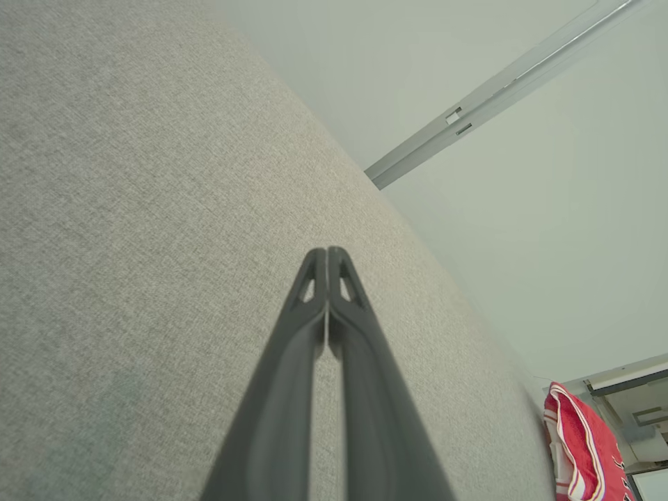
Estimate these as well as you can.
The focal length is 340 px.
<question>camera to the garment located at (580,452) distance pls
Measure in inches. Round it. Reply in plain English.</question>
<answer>Measured from the camera, the garment located at (580,452) is 19 inches away.</answer>
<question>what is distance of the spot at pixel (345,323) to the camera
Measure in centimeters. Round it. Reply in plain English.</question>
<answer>The camera is separated from the spot at pixel (345,323) by 7 centimeters.</answer>
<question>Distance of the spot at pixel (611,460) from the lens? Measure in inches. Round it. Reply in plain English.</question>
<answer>The z-distance from the camera to the spot at pixel (611,460) is 19 inches.</answer>
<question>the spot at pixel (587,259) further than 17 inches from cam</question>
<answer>Yes.</answer>
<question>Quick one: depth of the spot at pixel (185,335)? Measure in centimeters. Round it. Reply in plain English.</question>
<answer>Seen from the camera, the spot at pixel (185,335) lies at a depth of 16 centimeters.</answer>
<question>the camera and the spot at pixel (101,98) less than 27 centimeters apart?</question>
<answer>Yes.</answer>
